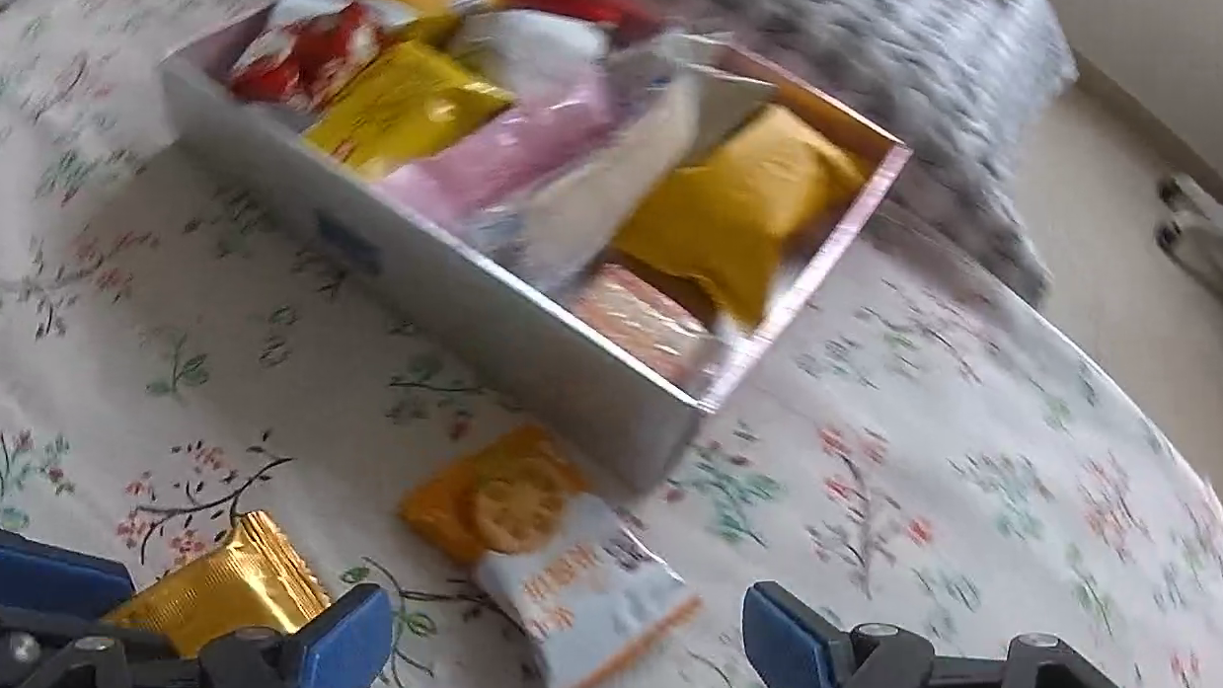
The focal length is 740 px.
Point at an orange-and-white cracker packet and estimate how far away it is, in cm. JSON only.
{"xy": [514, 513], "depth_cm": 19.0}
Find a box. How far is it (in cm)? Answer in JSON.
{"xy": [525, 344], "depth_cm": 20.1}
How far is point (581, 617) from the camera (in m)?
0.18
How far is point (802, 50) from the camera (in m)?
0.30
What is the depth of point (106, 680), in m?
0.07
